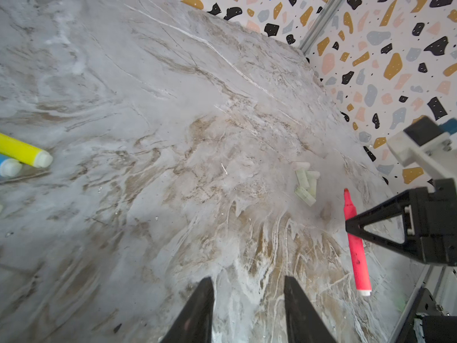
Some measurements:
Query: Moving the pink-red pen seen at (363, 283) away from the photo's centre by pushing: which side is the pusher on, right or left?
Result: left
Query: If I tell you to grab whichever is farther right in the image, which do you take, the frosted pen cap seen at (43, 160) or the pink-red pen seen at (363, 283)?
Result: the pink-red pen
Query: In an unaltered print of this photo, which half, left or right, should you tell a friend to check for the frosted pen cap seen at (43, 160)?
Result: left
